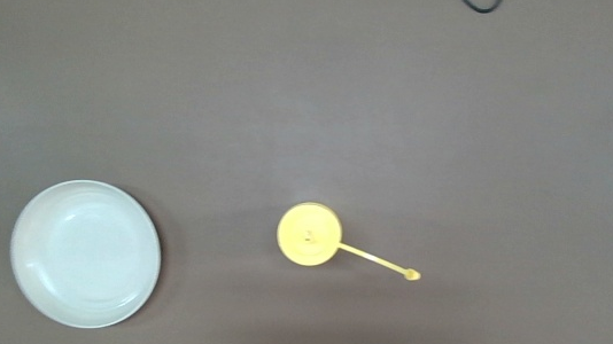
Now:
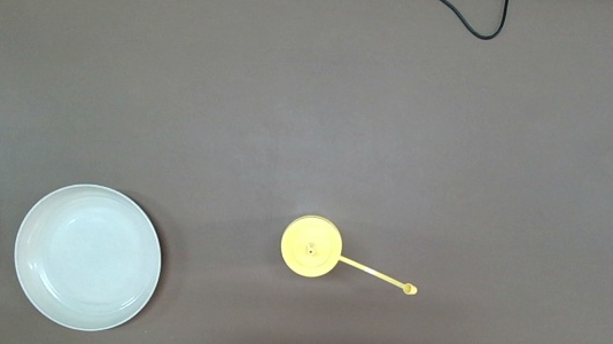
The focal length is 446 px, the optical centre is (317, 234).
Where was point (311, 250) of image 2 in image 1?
[309, 238]
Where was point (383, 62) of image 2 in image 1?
[379, 41]
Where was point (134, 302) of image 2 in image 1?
[135, 297]
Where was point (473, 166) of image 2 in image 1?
[475, 146]
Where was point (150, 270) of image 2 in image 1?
[150, 264]
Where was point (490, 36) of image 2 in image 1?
[489, 9]
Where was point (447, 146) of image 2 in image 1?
[447, 126]
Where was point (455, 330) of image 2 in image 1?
[461, 315]
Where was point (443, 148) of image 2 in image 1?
[444, 128]
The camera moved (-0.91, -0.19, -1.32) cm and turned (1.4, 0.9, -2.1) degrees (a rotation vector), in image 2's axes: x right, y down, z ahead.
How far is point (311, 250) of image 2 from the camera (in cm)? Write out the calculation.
Match in image 1: (309, 238)
Lens distortion: small
Without the rotation = (309, 238) rotated by (-1.4, -0.9, 2.1) degrees = (302, 248)
Parallax in x = 302 - 311 = -9 px, too small to triangulate
Depth by eye ≈ 44.1 cm
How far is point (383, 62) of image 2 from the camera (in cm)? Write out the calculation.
Match in image 1: (379, 41)
Lens distortion: small
Without the rotation = (379, 41) rotated by (-1.4, -0.9, 2.1) degrees = (378, 56)
Parallax in y = 56 - 62 = -6 px, too small to triangulate
Depth by eye ≈ 59.8 cm
